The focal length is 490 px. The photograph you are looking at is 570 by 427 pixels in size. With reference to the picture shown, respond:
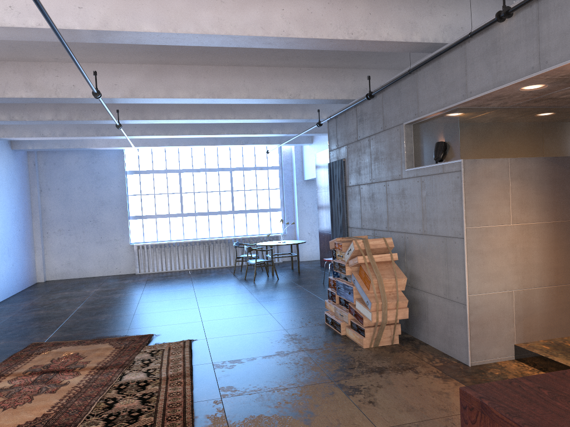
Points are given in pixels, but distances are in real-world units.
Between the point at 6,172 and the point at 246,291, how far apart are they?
6463mm

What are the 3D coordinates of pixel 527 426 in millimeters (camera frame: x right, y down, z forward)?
(770, 703, 1709)

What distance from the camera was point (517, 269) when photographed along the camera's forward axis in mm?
5235

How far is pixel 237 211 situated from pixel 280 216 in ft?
4.41

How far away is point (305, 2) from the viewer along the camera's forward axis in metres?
5.03

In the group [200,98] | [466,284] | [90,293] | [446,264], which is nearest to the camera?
[466,284]

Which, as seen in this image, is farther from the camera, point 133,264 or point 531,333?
point 133,264

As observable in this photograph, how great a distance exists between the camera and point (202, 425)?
4.05 metres

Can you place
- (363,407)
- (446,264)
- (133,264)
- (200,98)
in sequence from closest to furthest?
(363,407), (446,264), (200,98), (133,264)

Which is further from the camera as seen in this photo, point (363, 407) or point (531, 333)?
point (531, 333)

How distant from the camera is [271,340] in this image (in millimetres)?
6482

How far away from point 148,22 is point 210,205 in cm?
1054

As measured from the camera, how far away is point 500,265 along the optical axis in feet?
17.0

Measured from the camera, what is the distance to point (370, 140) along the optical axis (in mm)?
7287

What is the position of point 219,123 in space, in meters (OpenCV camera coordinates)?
(-2.00, -2.33, 11.38)

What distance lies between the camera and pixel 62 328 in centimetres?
782

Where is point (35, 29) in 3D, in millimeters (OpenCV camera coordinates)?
(-2431, -1756, 4433)

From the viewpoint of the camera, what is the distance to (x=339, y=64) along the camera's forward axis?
7852mm

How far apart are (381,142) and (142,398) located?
443cm

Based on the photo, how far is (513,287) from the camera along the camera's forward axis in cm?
523

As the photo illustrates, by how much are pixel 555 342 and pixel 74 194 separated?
12781 millimetres

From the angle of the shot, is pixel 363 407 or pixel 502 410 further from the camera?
pixel 363 407

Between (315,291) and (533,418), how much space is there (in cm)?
819
